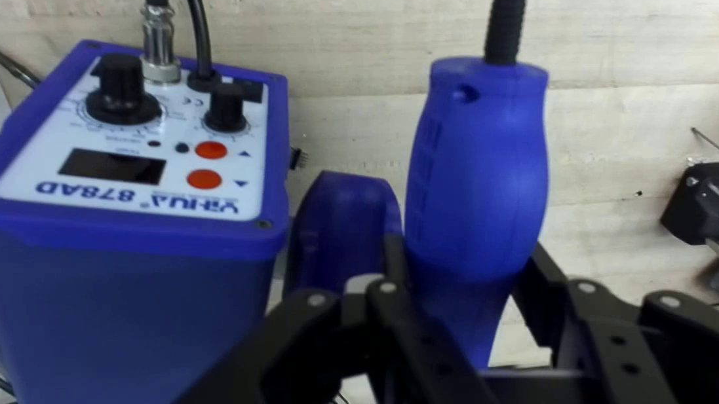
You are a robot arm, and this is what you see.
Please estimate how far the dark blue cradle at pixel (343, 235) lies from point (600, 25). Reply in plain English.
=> Straight line: 7.8 in.
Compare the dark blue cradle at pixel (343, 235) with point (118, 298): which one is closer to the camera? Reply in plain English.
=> Point (118, 298) is closer.
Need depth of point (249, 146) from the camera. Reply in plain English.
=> It's roughly 7.6 in from the lens.
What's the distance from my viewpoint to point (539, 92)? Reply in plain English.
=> Approximately 4.9 in.
